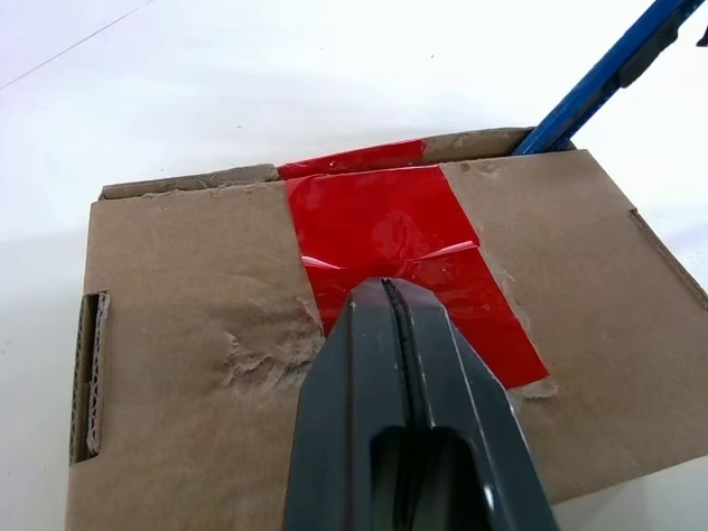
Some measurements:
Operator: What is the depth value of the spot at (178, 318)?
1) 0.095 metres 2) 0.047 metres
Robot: 1
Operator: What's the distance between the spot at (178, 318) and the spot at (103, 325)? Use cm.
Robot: 1.6 centimetres
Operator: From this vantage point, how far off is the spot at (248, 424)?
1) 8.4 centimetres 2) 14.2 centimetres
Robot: 1
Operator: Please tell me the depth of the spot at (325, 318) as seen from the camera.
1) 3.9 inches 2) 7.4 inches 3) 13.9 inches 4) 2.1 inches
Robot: 1
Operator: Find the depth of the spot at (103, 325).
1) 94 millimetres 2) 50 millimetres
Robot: 1
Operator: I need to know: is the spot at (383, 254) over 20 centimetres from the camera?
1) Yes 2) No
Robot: 2
